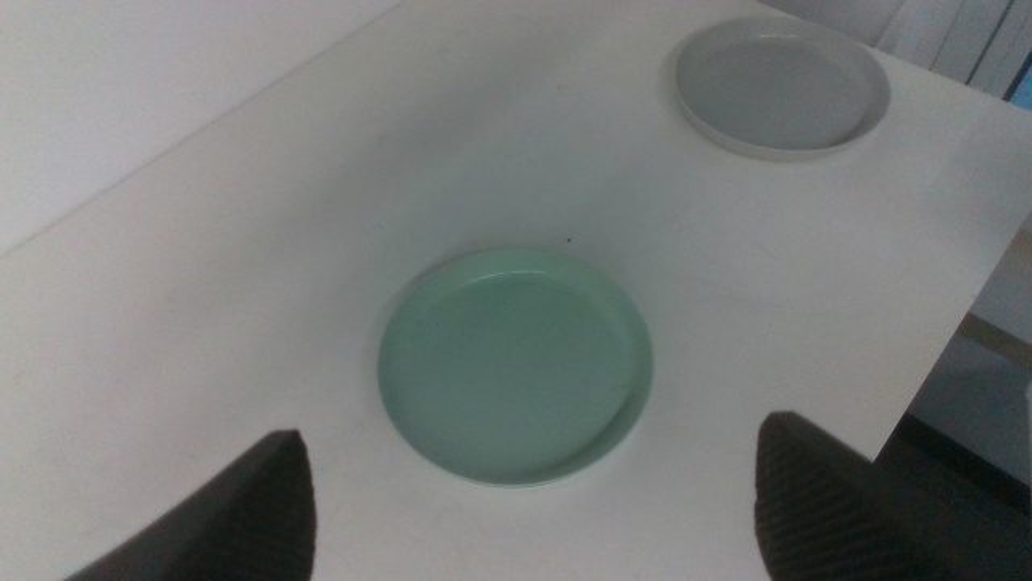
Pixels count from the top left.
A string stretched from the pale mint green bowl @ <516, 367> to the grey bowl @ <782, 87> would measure 0.379 m.
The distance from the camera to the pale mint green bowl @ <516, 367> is 0.515 m.
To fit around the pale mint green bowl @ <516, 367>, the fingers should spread 0.189 m.
